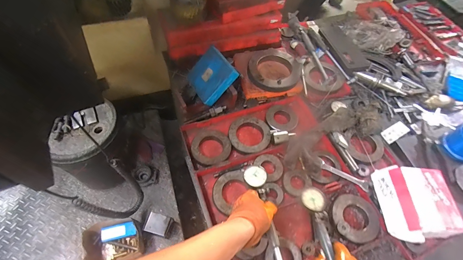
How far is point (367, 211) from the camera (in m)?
0.610
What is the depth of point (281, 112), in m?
0.761
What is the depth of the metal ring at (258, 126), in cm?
73.0
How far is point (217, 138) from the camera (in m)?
0.691
